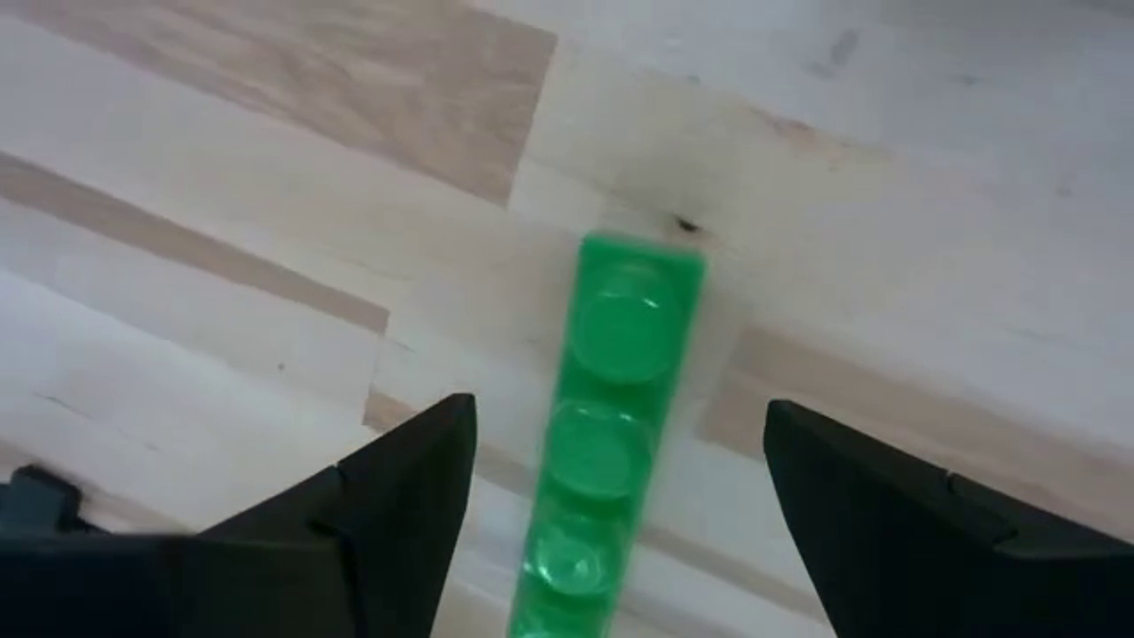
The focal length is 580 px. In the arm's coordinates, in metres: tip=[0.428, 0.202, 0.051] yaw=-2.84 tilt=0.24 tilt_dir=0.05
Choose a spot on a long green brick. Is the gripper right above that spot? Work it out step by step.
Long green brick: at (612, 465)
Where the gripper would land: (637, 373)
Offset right in the picture ≈ -0.005 m
Offset up in the picture ≈ -0.025 m
Picture right, in the arm's axes = (cos(yaw), sin(yaw)) = (cos(-2.84), sin(-2.84)) = (-0.955, -0.297)
Picture up, in the arm's axes = (-sin(yaw), cos(yaw)) = (0.297, -0.955)
Move = offset right * picture right + offset up * picture up = -0.005 * (-0.955, -0.297) + (-0.025) * (0.297, -0.955) = (-0.003, 0.025) m
Goal = tip + move = (0.428, 0.202) + (-0.003, 0.025) = (0.425, 0.227) m
Length of the move = sqrt((-0.003)^2 + 0.025^2) = 0.025 m
Lined up (within 0.02 m)? 0.025 >= 0.02, so no
